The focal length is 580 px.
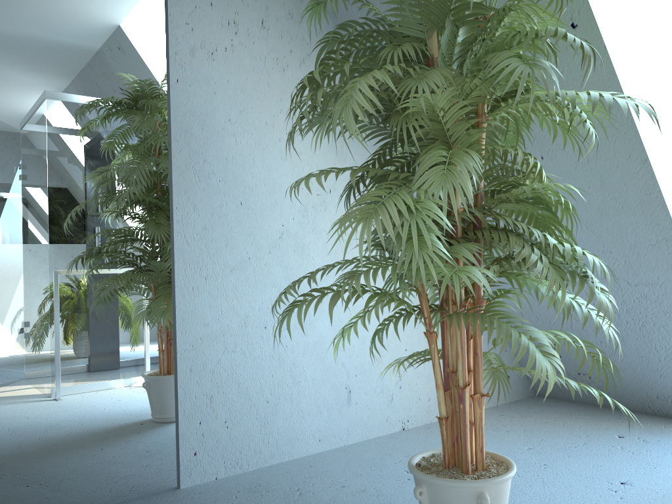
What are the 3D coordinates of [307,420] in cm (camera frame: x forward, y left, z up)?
(251, 12, -73)

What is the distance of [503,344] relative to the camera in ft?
4.35

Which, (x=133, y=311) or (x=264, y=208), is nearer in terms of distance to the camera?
(x=133, y=311)

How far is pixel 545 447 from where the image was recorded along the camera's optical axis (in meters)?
2.51

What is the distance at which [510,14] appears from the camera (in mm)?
1365

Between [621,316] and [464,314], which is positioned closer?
[464,314]

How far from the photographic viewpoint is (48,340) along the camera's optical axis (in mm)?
1934

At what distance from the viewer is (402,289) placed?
1.43 m

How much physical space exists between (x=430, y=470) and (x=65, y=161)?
1.54m

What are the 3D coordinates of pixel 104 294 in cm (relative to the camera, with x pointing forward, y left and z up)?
(205, 81, -15)

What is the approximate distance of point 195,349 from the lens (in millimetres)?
2224

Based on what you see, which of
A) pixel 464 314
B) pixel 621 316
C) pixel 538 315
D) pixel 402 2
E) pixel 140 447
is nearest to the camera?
pixel 464 314

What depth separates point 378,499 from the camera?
6.57ft

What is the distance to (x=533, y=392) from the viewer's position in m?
3.50

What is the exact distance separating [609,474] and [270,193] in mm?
1707

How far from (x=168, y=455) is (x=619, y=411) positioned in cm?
230

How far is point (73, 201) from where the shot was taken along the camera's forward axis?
200 centimetres

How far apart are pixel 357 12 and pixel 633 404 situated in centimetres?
239

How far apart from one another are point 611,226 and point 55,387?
2212 millimetres

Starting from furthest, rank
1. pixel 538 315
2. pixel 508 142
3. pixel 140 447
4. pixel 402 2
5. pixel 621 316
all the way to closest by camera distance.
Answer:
pixel 538 315 → pixel 621 316 → pixel 140 447 → pixel 508 142 → pixel 402 2

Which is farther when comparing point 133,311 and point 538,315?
point 538,315

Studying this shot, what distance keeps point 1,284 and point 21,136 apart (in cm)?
49

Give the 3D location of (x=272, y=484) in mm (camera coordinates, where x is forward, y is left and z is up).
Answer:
(2176, 237, -870)
